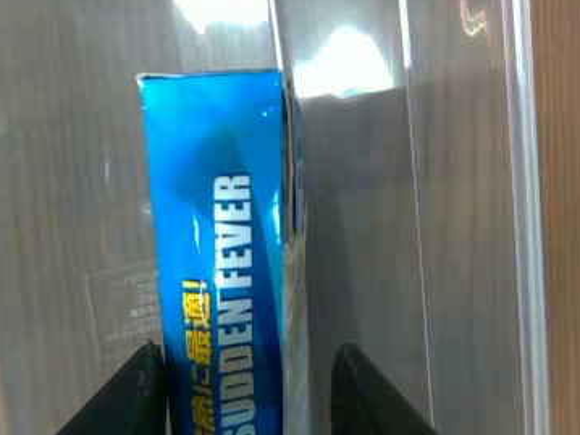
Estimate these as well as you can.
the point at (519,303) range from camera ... 10.9 inches
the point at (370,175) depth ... 8.8 inches
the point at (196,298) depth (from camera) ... 3.1 inches
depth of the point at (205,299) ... 3.1 inches
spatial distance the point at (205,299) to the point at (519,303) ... 9.4 inches
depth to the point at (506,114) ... 10.2 inches
